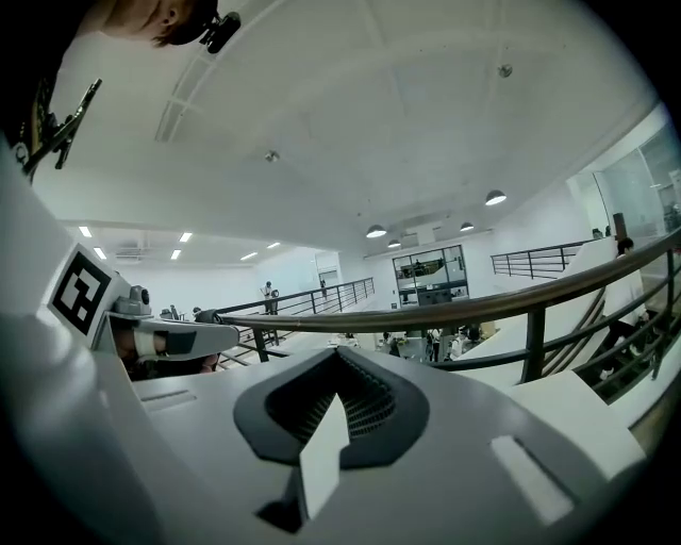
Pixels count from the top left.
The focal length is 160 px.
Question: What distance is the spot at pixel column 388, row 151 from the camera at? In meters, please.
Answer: 2.830

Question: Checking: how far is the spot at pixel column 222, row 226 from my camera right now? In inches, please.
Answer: 83.9

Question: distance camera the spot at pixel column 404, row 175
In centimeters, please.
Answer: 357.0

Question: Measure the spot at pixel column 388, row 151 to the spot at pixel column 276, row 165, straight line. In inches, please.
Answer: 90.5

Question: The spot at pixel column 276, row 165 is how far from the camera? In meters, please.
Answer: 2.662

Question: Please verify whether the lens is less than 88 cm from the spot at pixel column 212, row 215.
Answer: no

